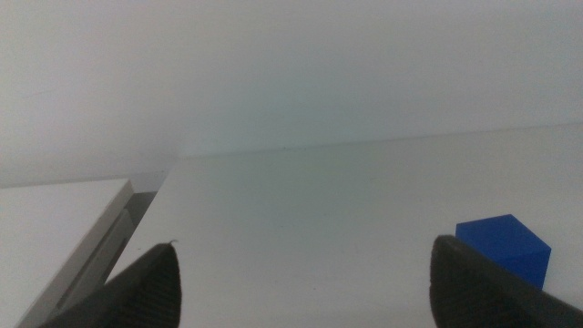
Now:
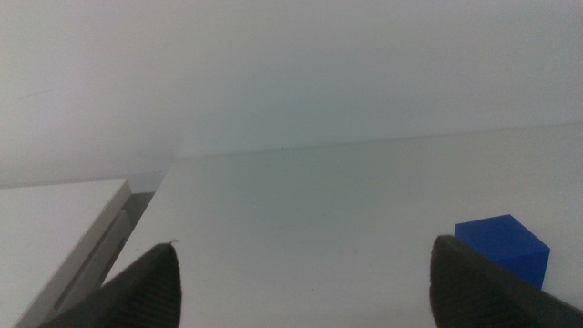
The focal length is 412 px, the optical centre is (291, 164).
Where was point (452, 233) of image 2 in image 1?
[453, 233]
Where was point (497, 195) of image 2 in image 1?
[499, 194]
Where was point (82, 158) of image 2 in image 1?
[84, 158]
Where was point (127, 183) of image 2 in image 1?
[129, 183]
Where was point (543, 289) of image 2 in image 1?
[543, 288]
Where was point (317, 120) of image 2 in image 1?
[318, 120]
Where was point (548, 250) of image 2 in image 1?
[550, 249]
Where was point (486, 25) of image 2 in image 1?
[488, 24]
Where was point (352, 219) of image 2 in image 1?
[354, 218]
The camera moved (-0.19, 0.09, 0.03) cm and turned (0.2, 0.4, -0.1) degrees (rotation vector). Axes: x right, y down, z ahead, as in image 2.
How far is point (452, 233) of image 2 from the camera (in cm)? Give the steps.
Match in image 1: (453, 233)
Lens distortion: small
Without the rotation = (453, 233) rotated by (-0.2, -0.4, 0.1) degrees = (450, 235)
Shift in x = 450 - 452 = -2 px, too small to triangulate
Depth by eye ≈ 42.2 cm
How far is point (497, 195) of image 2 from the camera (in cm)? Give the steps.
Match in image 1: (499, 194)
Lens distortion: small
Without the rotation = (499, 194) rotated by (-0.2, -0.4, 0.1) degrees = (495, 196)
Shift in x = 495 - 497 = -2 px, too small to triangulate
Depth by eye ≈ 47.9 cm
